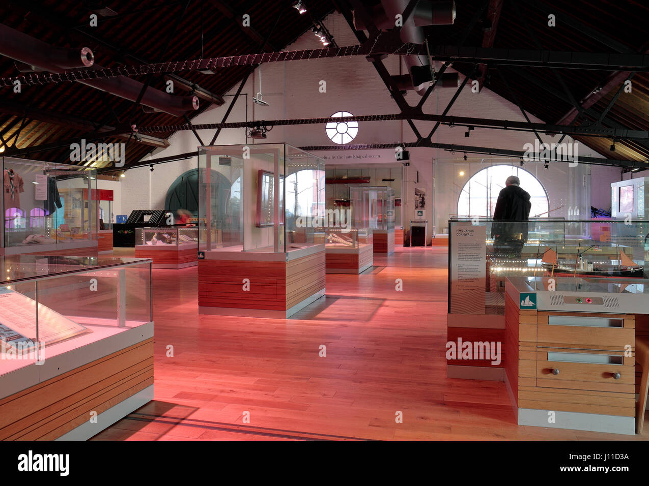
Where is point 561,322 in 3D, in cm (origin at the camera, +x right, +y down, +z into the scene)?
(139, 47, 275)

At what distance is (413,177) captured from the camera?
1953cm

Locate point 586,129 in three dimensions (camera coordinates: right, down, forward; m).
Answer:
(5.64, -2.44, 10.12)

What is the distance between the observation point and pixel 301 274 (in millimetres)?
6554

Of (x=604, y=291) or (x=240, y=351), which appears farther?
(x=240, y=351)

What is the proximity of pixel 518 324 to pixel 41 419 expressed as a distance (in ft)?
8.53

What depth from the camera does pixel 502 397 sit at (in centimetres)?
324

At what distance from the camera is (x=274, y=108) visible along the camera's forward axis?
771 inches

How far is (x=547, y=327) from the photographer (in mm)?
2744

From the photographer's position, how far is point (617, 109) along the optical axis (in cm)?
1168

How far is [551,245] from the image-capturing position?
141 inches

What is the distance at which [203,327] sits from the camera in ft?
17.8

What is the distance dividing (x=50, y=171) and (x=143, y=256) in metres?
4.95

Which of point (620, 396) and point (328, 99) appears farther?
point (328, 99)

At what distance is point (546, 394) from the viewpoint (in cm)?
273

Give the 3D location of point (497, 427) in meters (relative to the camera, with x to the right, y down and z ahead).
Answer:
(1.01, 1.09, 2.75)

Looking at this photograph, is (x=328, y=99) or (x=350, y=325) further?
(x=328, y=99)

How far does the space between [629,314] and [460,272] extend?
1184 mm

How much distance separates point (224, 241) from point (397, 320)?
8.19ft

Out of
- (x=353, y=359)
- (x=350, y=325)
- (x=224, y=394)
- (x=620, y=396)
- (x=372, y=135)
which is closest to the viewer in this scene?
(x=620, y=396)

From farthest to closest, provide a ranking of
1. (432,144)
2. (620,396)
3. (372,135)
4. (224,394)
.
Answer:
1. (372,135)
2. (432,144)
3. (224,394)
4. (620,396)

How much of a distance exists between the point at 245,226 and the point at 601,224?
4216mm

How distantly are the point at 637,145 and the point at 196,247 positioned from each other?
1229cm
